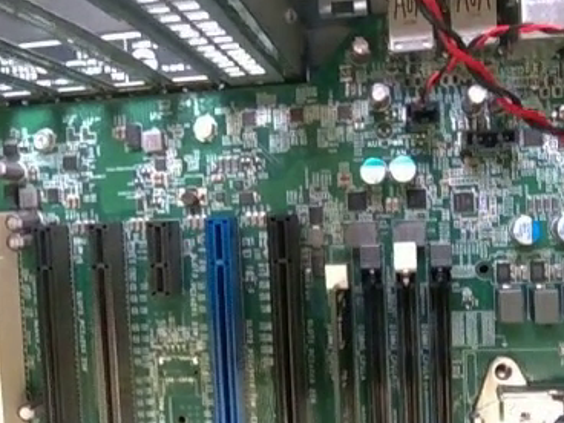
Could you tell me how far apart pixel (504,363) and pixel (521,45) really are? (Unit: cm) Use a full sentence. The straight-line distance between pixel (504,363) and pixel (521,45) is 9.7 cm.
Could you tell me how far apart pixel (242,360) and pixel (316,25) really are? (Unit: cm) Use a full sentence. The straight-line distance between pixel (242,360) and pixel (316,25) is 11.1 cm.
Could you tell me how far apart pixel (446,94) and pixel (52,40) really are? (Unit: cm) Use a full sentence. The straight-line distance between pixel (446,94) and pixel (52,40) is 11.6 cm.
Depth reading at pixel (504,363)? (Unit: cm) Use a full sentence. Pixel (504,363) lies at roughly 18.8 cm from the camera.
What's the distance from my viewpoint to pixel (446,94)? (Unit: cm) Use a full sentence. The estimated depth of pixel (446,94) from the camera is 19.1 cm.
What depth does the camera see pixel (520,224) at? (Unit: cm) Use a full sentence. The z-distance from the camera to pixel (520,224) is 18.0 cm.
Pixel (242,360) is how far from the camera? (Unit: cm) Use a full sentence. Pixel (242,360) is at a depth of 20.1 cm.
